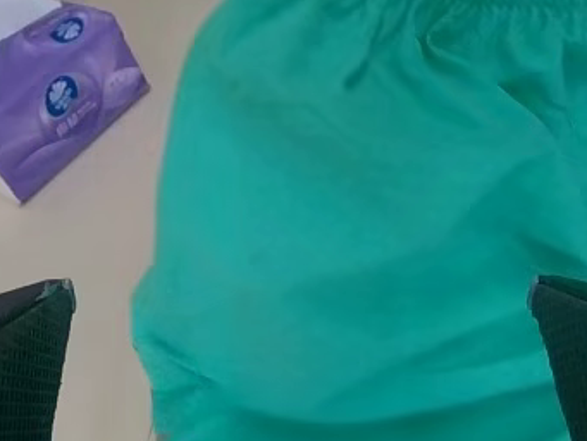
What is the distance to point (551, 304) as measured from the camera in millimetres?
102

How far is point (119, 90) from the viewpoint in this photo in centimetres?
42.4

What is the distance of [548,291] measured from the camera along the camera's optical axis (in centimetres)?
10.3

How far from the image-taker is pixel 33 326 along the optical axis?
0.085 meters

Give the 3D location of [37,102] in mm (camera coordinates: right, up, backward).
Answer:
(-148, 69, -385)

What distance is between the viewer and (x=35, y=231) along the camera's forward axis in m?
0.372

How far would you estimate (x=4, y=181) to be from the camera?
38.0cm

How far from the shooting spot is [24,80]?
1.253ft

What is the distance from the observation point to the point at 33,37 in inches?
15.47

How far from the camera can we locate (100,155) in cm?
40.6

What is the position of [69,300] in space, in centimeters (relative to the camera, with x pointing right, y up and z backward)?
(-3.4, -1.2, -10.2)

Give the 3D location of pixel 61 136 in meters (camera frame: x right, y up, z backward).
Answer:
(-0.139, 0.050, -0.399)
